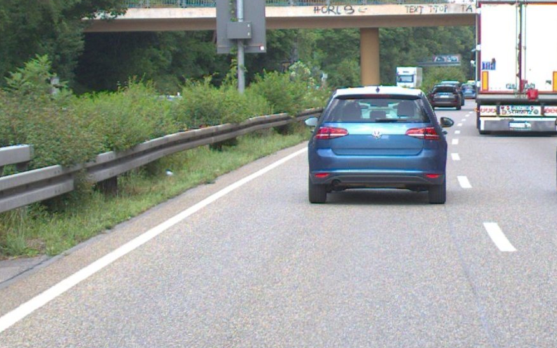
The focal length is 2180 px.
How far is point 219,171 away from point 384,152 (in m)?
11.4

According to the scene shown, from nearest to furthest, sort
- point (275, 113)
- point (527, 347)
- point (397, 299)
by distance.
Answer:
point (527, 347) < point (397, 299) < point (275, 113)

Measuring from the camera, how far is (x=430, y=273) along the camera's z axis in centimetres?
1821

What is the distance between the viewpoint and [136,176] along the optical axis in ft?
87.0

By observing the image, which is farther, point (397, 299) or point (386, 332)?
point (397, 299)

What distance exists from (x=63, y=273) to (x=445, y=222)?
756 centimetres

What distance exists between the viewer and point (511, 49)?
62.1m

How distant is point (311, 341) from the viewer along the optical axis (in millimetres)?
13417

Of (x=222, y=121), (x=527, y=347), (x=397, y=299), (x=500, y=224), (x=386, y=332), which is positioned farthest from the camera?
(x=222, y=121)

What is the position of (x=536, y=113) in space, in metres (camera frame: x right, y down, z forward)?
(7.40, -1.71, 62.17)

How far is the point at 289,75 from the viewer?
61.1 meters

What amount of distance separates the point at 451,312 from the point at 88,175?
27.3ft

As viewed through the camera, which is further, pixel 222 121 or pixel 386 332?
pixel 222 121

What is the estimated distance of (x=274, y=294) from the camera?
54.1 ft

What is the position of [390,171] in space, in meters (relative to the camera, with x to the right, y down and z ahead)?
(1.33, -0.03, 25.82)

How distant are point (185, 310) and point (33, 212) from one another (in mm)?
4698

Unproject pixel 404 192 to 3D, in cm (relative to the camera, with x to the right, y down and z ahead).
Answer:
(150, 22, 2590)

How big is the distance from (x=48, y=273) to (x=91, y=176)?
15.3ft

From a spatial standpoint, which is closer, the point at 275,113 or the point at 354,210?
the point at 354,210

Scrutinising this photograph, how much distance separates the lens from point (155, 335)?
13.8 metres

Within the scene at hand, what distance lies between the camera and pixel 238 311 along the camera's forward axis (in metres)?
15.2

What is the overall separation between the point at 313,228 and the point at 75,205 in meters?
2.64

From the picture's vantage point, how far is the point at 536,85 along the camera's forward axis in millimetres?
62013
